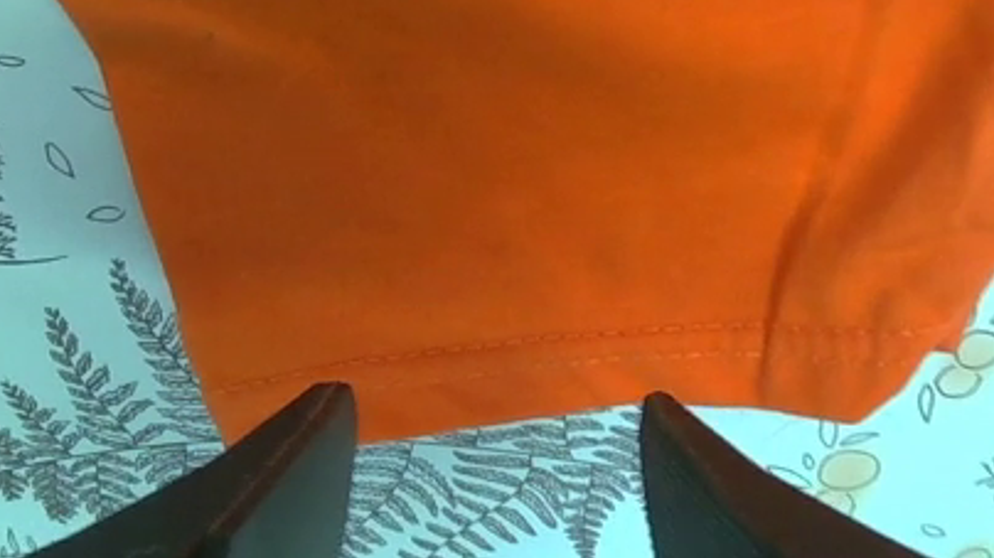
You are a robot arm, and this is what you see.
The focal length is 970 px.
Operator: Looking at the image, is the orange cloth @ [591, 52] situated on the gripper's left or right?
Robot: Pretty sure it's right.
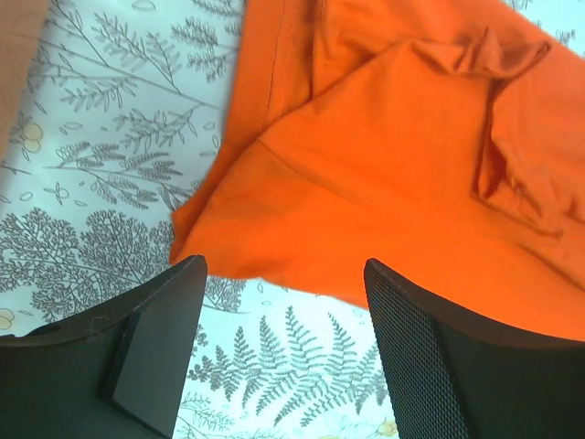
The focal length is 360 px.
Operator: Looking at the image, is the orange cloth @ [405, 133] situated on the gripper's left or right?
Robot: Pretty sure it's right.
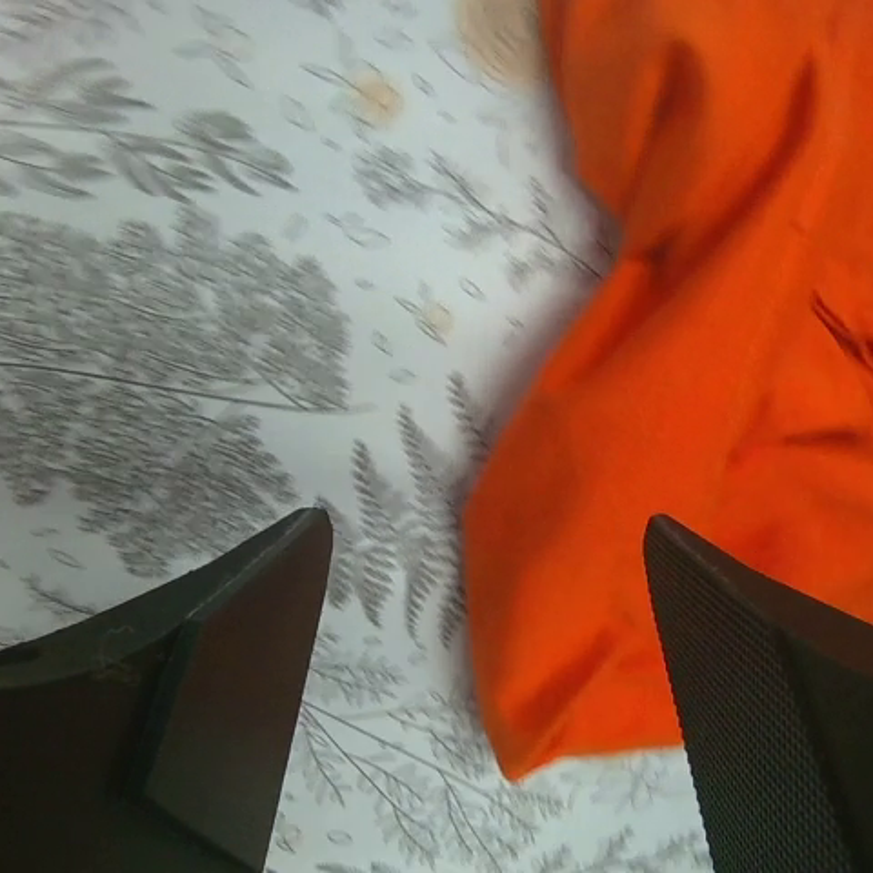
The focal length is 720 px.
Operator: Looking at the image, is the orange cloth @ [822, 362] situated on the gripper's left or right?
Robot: Pretty sure it's right.
